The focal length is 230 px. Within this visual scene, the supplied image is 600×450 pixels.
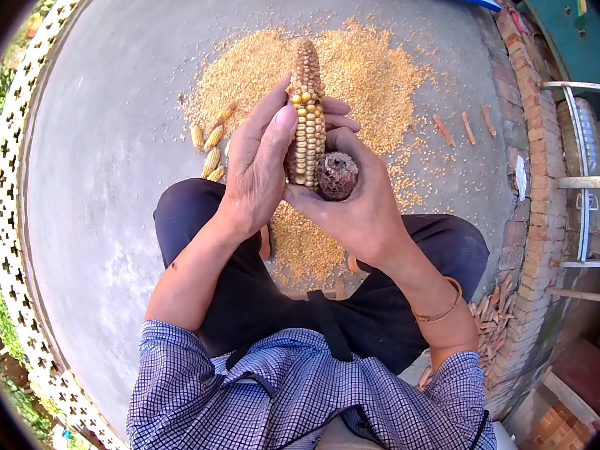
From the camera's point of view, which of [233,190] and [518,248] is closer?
[233,190]

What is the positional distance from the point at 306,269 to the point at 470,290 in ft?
1.843

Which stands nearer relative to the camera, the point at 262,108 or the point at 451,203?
the point at 262,108

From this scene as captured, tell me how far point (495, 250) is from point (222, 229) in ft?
3.275

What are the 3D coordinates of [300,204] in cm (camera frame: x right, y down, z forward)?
(0.0, -1.7, 18.8)

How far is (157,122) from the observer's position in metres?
0.755

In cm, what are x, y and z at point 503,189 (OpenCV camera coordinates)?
(83.0, -14.7, 66.5)

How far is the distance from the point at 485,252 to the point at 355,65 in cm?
70.2

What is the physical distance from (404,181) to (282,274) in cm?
52.6

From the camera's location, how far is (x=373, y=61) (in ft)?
2.069

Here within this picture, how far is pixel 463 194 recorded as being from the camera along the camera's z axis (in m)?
0.696

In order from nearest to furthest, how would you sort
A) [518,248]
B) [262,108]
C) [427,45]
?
[262,108] < [427,45] < [518,248]

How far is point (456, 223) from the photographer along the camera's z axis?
29.4 centimetres

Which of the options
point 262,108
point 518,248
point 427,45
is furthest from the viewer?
point 518,248

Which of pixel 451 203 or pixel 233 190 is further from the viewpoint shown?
pixel 451 203

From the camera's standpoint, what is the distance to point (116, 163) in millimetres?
779

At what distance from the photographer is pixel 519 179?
63.8 cm

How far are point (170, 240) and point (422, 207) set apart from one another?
0.747 metres

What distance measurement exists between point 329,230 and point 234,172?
8.7 cm

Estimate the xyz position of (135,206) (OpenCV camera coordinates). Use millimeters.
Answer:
(-701, -78, 797)

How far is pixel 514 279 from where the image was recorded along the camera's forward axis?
69.0 centimetres

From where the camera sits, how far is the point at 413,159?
2.301 feet

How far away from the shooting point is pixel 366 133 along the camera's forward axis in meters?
0.686
